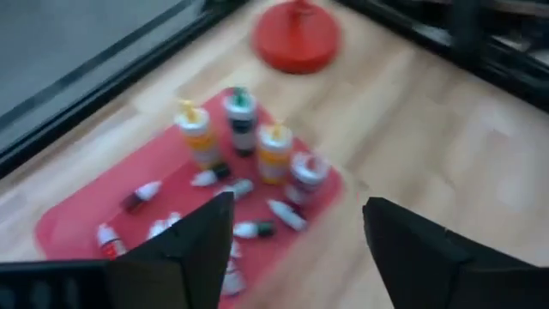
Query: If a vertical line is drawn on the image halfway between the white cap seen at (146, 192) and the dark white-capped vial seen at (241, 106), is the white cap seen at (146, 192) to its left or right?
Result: Left
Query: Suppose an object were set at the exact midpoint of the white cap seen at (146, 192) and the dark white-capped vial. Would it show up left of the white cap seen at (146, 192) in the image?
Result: No
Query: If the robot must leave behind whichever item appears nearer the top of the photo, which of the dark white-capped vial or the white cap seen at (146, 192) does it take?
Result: The white cap
